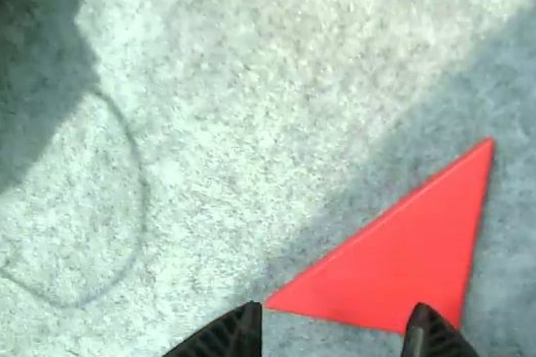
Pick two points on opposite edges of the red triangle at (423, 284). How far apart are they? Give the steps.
Real span ≈ 4.6 cm
Edges: (375, 219), (453, 325)
Span in pixels = √((453 − 375)² + (325 − 219)²) = 132 px
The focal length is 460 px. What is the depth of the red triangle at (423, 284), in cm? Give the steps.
Depth = focal length × real span / span in pixels = 460 × 4.6 / 132 = 16.0 cm
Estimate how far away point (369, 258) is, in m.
0.159
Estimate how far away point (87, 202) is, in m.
0.189
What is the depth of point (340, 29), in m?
0.147
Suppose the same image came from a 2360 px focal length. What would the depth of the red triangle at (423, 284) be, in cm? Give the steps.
Depth = focal length × real span / span in pixels = 2360 × 4.6 / 132 = 82.2 cm
